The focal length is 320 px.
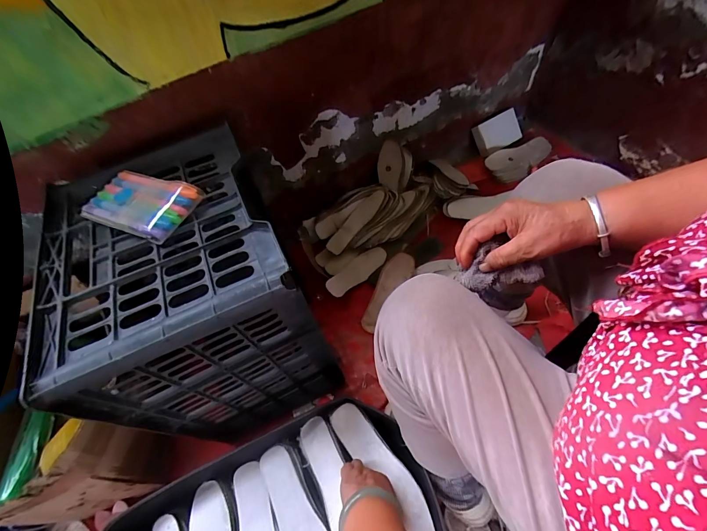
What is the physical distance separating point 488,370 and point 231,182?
39.4 centimetres

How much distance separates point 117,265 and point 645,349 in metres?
0.505

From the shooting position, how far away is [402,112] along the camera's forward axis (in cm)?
86.3

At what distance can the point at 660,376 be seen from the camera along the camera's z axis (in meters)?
0.180

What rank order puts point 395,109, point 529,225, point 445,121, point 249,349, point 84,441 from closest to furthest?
point 529,225 → point 249,349 → point 84,441 → point 395,109 → point 445,121

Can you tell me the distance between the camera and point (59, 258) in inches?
15.67

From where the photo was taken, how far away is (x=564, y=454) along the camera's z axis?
0.207 meters

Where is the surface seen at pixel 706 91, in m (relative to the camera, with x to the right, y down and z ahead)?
(0.802, -0.395, 0.733)

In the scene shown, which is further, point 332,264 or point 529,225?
point 332,264

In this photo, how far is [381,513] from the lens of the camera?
0.375 metres

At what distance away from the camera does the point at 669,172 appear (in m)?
0.308

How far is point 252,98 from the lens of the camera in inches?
25.79

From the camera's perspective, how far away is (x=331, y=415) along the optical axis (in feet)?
1.855

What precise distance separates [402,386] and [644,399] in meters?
0.225

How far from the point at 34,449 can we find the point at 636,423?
2.679ft

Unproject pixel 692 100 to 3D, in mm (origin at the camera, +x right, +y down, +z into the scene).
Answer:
(801, -390, 762)

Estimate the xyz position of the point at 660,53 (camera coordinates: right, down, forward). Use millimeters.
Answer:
(732, -505, 770)

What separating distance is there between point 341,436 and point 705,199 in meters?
0.547

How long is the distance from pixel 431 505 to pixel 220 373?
14.79 inches

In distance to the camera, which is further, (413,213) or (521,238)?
(413,213)

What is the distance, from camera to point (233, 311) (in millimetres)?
336

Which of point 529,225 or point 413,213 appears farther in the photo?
point 413,213

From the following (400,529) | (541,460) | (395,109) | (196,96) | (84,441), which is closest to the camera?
(541,460)
